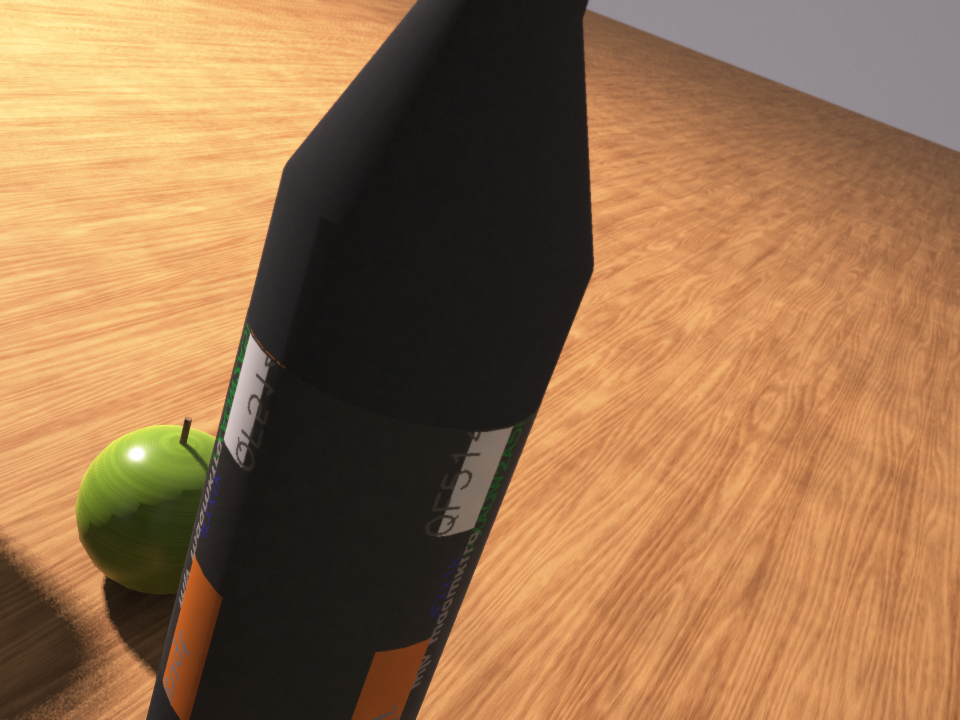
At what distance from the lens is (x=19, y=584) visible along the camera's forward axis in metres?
0.34

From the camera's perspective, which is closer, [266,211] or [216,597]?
[216,597]

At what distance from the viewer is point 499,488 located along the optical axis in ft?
0.80

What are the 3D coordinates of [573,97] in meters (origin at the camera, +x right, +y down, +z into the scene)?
(0.020, -0.056, 0.211)

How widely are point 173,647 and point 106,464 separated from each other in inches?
3.75

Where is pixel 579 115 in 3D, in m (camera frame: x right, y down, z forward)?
(0.021, -0.053, 0.215)

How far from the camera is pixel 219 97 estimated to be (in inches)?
39.88

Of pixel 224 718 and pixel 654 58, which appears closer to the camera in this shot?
pixel 224 718

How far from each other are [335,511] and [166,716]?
0.09m

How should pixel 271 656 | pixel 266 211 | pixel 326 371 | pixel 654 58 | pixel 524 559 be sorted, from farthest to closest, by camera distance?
pixel 654 58 > pixel 266 211 > pixel 524 559 > pixel 271 656 > pixel 326 371

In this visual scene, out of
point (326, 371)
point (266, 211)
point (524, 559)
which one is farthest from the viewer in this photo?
point (266, 211)

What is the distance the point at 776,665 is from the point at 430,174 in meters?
0.33

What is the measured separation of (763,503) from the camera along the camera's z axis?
58.5 centimetres

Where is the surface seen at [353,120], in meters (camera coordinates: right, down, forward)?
(-0.027, -0.050, 0.209)

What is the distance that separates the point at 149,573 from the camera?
1.098 feet

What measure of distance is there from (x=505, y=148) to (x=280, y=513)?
3.83 inches

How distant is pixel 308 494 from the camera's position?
0.737 feet

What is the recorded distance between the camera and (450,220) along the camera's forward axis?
200mm

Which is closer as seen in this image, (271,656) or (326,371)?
(326,371)

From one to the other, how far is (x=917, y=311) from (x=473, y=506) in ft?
3.50

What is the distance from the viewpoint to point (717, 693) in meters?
0.41

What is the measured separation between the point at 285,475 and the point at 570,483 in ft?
1.06

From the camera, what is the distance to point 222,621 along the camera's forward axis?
0.25m
